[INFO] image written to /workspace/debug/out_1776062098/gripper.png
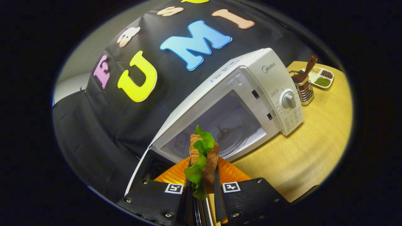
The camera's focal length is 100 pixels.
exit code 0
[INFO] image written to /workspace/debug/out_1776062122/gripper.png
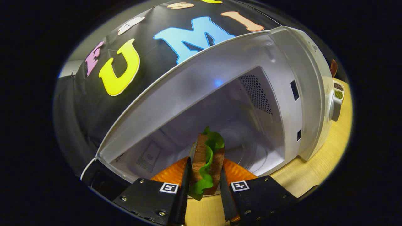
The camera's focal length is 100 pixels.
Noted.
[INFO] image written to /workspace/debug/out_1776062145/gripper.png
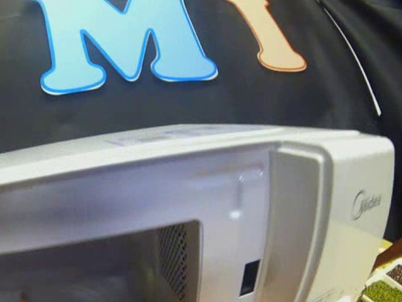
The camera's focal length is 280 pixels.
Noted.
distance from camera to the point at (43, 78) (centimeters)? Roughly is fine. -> 38
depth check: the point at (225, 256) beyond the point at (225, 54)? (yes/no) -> no
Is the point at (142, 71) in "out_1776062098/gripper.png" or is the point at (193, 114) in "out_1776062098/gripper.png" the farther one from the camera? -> point at (142, 71) in "out_1776062098/gripper.png"
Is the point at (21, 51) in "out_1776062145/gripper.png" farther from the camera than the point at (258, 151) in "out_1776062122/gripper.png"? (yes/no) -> yes
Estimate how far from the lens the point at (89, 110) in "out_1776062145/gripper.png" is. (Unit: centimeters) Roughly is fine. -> 41
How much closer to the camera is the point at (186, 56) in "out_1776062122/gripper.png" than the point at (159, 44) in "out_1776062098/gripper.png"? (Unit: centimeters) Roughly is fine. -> 6
